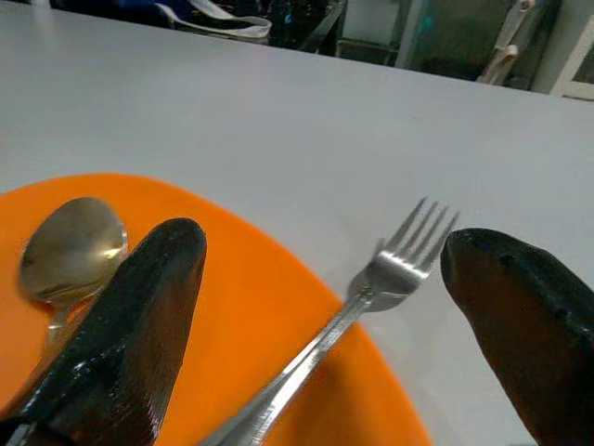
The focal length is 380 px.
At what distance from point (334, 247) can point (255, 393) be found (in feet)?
0.352

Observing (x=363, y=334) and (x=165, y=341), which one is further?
(x=363, y=334)

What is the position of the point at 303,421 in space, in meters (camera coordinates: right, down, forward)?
(0.003, 0.067, 0.121)

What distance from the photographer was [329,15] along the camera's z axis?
968 mm

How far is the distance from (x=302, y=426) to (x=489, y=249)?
0.267 ft

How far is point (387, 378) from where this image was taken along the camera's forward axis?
0.133 meters

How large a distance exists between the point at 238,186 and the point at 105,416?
0.683 feet

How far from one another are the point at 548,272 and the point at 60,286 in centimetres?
16.0

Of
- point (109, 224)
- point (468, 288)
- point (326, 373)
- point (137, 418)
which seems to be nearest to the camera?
point (137, 418)

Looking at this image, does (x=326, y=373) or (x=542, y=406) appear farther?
(x=326, y=373)

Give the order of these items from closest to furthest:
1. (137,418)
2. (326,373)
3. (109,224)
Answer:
(137,418), (326,373), (109,224)

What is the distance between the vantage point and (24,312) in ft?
0.476

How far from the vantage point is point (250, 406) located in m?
0.119

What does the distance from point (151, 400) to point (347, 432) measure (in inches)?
2.95

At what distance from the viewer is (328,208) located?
25.2 centimetres

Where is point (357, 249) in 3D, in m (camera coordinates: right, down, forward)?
(0.036, 0.020, 0.219)

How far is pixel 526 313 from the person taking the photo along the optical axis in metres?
0.071

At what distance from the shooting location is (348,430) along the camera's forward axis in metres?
0.118

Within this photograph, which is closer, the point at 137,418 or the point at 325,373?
the point at 137,418

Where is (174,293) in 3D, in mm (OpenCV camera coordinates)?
(-25, 16, 76)

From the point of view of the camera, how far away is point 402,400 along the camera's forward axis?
12.8 centimetres

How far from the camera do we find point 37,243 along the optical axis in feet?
0.510
